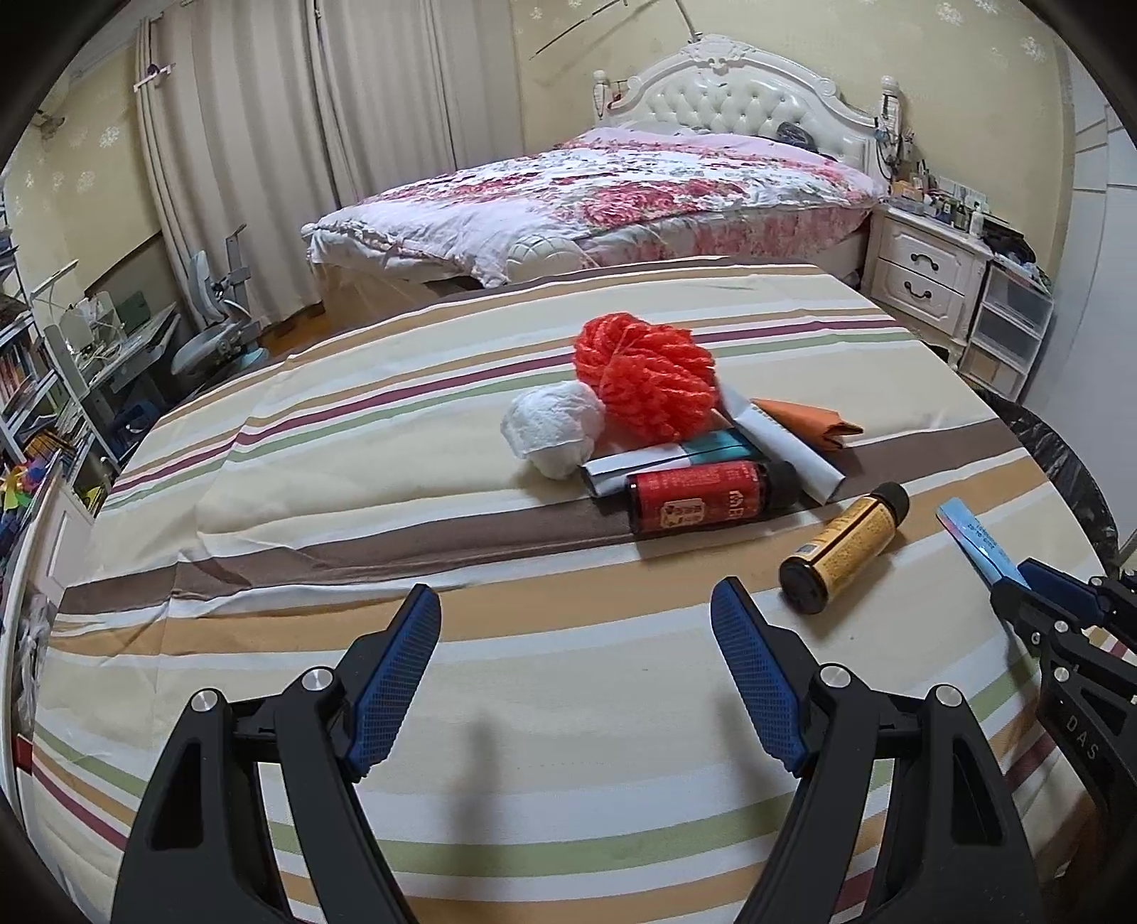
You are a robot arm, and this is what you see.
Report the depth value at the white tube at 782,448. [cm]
17.8
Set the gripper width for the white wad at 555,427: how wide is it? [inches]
1.6
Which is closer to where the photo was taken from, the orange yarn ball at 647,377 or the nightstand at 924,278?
orange yarn ball
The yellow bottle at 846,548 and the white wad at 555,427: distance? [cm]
12.5
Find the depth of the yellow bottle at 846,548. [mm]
134
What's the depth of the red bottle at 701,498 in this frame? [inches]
6.3
